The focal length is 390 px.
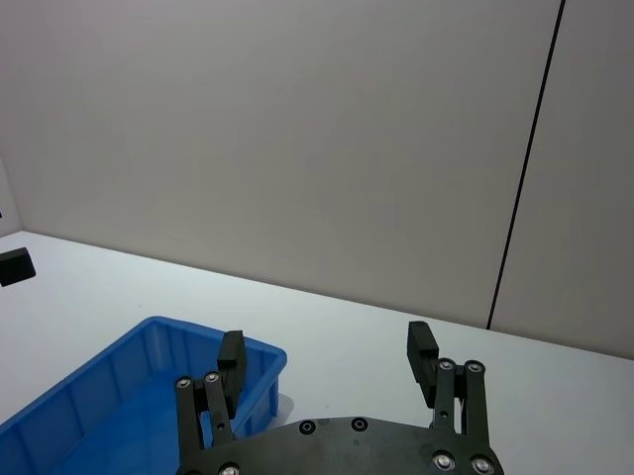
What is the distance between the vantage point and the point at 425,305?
1.937 feet

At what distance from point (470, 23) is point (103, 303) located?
0.634 metres

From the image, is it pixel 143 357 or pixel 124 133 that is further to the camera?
pixel 124 133

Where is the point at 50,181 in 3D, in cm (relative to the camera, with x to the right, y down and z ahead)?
(-53.3, -11.4, 77.8)

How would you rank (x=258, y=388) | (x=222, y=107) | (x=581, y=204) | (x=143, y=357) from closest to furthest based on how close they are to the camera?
(x=258, y=388)
(x=143, y=357)
(x=581, y=204)
(x=222, y=107)

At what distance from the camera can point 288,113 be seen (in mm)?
556

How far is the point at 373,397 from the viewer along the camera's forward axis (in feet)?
1.448

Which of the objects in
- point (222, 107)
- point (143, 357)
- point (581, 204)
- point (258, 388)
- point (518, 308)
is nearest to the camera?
point (258, 388)

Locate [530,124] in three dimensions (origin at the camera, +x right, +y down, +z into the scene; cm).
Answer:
(25.3, -13.4, 45.5)

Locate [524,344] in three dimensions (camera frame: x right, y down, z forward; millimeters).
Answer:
(281, 144, 519)

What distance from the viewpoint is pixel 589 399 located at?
0.437 meters

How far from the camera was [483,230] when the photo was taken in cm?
51.8

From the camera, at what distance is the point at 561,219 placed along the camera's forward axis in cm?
48.0

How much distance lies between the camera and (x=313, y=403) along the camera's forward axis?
17.04 inches

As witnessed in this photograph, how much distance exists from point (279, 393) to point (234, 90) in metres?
0.423

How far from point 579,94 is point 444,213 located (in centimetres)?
19.9

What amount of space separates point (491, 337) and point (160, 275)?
1.777ft

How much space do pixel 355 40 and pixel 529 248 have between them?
0.351 meters

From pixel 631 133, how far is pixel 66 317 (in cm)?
76.1

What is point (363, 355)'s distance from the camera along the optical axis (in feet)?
1.658

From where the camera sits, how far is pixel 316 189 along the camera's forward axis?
58.4cm

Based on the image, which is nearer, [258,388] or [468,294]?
[258,388]

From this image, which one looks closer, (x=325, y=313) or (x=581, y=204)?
(x=581, y=204)
